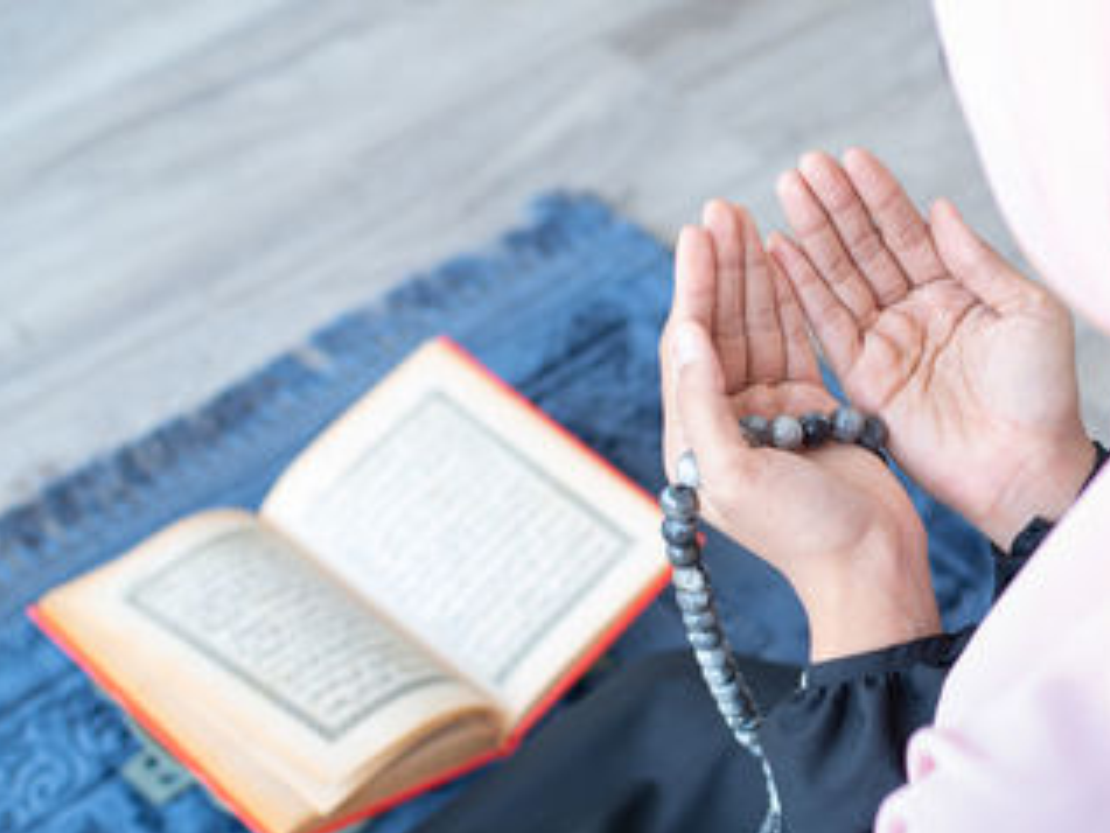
What's the minimum gripper opening that fits around the orange book cover at (435, 778)? -> 25 centimeters
What is the Euclidean distance between the book page at (264, 652) and the orange book cover at (435, 778)? -> 10 centimeters
Before I go further, how long is the book page at (264, 652)? -> 17 centimeters
Along whichever side is longest, how long is the open book at (376, 600)? -> 26 centimeters
